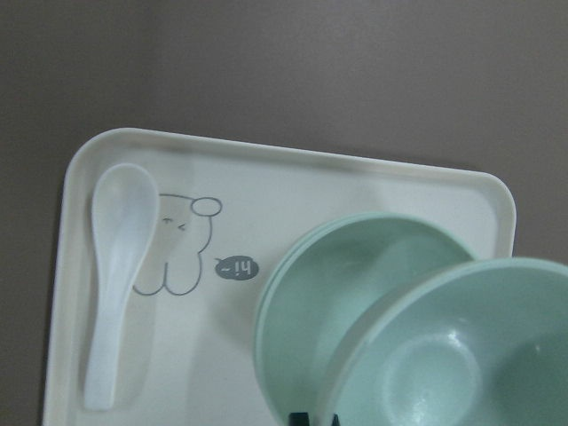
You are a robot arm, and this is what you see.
Is it the case that the spot at pixel (500,375) lies farther from the camera than the spot at pixel (317,331)?
Answer:
No
Could you estimate how far the spot at pixel (364,100) is from the camera? Answer in a sentence.
Answer:
Along the camera's viewing axis, the spot at pixel (364,100) is 28.4 centimetres out.
Who's farther from the camera here, the spot at pixel (449,204) or the spot at pixel (276,24)? Answer in a sentence.
Answer:
Of the spot at pixel (449,204) and the spot at pixel (276,24), the one with the larger depth is the spot at pixel (449,204).
In the actual world, the spot at pixel (449,204) is how far from the spot at pixel (276,24)? Answer in a sentence.
Answer:
The distance separating the spot at pixel (449,204) and the spot at pixel (276,24) is roughly 17.6 centimetres.
What's the camera depth reading for the spot at pixel (328,186)? Answer in a sentence.
Answer:
In camera coordinates, the spot at pixel (328,186) has a depth of 28.0 centimetres.
Looking at this photo, what's the depth of the spot at pixel (185,89)? Answer in a sentence.
Answer:
From where the picture was taken, the spot at pixel (185,89) is about 25.3 centimetres away.
